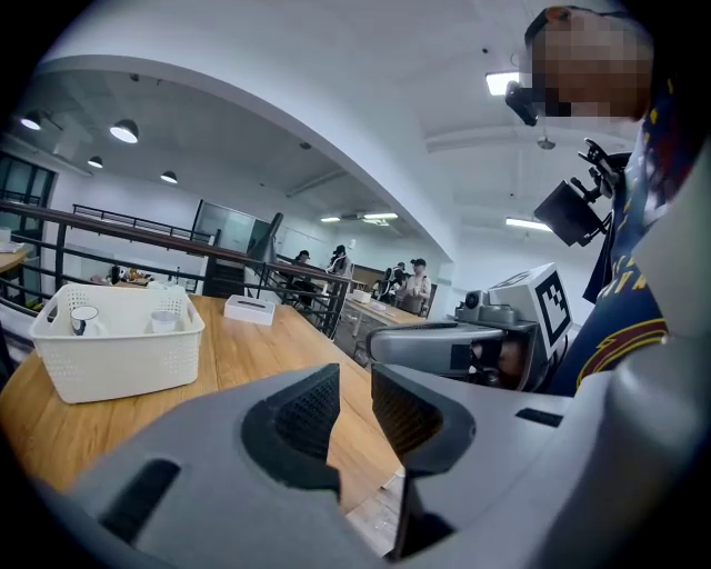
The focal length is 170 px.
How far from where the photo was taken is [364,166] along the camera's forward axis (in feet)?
5.150

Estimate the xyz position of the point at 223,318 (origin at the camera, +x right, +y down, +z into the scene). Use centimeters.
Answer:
(-53.7, 15.1, 58.2)

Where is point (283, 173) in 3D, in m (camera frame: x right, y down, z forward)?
(-2.054, -3.176, 4.200)

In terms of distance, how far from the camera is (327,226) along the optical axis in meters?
6.476

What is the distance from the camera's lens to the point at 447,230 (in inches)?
131.43

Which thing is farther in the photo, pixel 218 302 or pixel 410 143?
pixel 410 143

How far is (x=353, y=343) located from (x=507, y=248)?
4134 millimetres

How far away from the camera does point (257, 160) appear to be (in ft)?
11.673

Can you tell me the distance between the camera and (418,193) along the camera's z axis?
92.86 inches

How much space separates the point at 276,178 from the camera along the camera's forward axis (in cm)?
448.1

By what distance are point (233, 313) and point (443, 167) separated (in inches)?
142.62

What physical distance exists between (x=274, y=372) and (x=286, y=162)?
4.921 metres

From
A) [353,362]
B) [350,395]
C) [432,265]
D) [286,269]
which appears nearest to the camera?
[350,395]

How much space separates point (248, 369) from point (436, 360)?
1.548 ft

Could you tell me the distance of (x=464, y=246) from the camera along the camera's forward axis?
153.40 inches

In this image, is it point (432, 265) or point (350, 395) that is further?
point (432, 265)

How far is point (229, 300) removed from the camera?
0.639 meters
